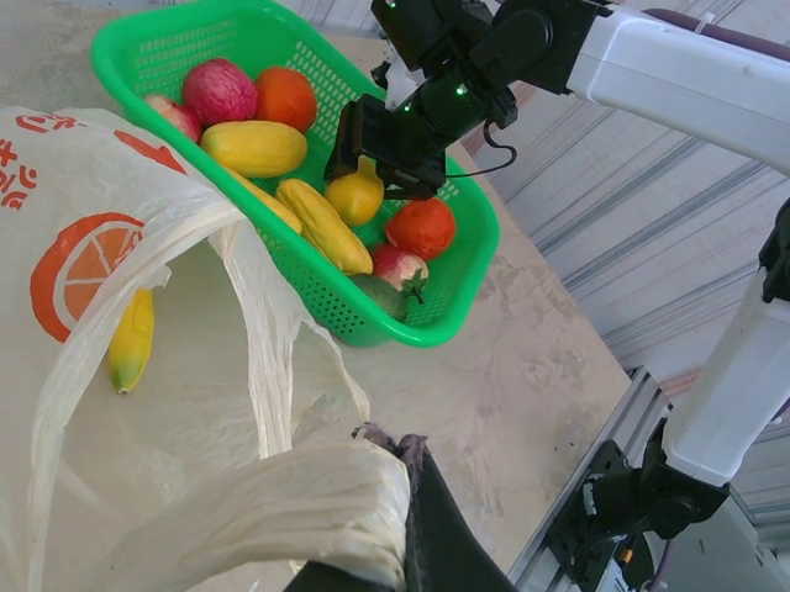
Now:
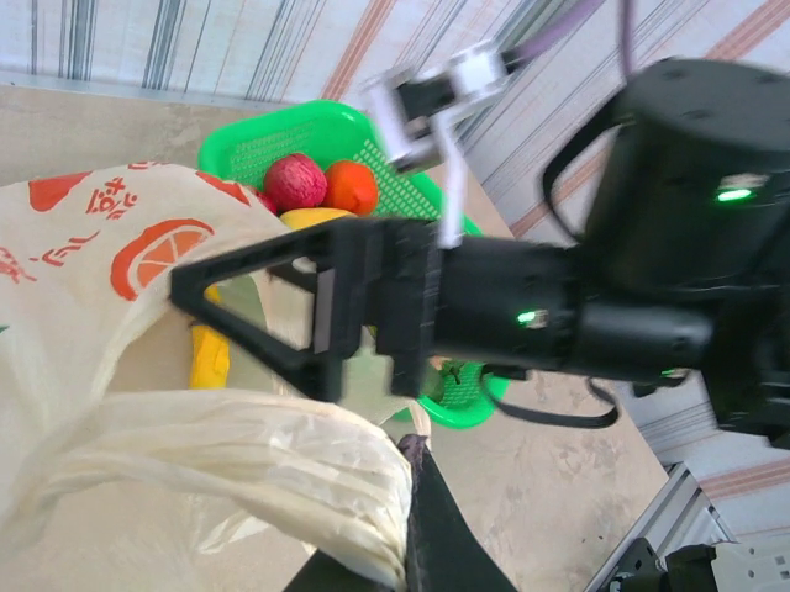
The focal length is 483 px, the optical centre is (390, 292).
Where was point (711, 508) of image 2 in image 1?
[670, 406]
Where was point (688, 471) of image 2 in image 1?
[648, 374]
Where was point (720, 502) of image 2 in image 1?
[677, 399]
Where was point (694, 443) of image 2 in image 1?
[653, 347]
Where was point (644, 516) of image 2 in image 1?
[611, 419]
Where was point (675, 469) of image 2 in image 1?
[637, 373]
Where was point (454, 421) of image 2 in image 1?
[420, 339]
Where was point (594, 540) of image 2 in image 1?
[565, 447]
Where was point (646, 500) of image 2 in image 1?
[611, 404]
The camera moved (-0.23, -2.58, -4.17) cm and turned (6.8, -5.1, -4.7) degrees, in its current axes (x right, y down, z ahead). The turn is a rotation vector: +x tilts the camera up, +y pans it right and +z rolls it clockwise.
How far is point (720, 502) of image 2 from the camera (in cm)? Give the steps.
Same point in image 1: (677, 399)
Lens distortion: small
Without the rotation = (677, 399) rotated by (-6.8, 5.1, 4.7) degrees = (738, 497)
Parallax in x = 738 - 720 = 18 px
Pixels from centre = 738 - 390 = 348 px
Depth = (focal length * move right - pixels from centre * move ahead) / parallax = (483 * (-0.23) - 348 * (-4.17)) / 18 = (-111.09 - (-1451.16)) / 18 = 1340.07 / 18 = 74.4 cm
